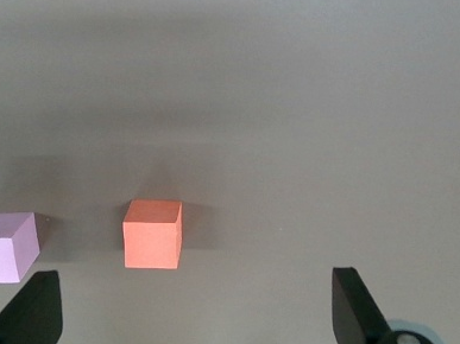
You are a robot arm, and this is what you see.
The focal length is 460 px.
Operator: Quick check: fingertips to the orange cube at <151, 225>, along the approach axis, how far in cm? Roughly is fine.
Robot: About 35 cm.
Operator: Estimate the left/right move needed to align the gripper with the orange cube at <151, 225>. (in cm) Roughly is fine.
Robot: Left by 7 cm.
